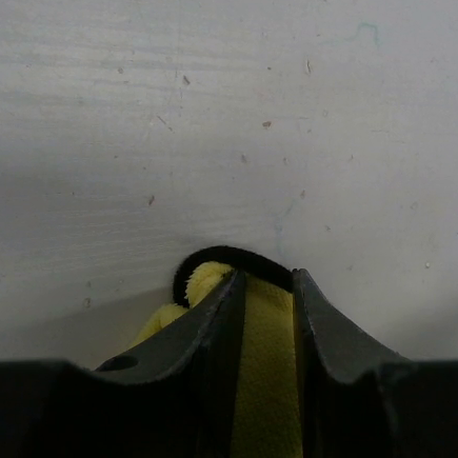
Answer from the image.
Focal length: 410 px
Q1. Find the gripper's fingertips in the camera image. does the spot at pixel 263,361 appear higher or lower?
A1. Lower.

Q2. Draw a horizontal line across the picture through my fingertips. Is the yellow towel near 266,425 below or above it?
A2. Below.

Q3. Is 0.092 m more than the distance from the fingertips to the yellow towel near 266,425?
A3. Yes.

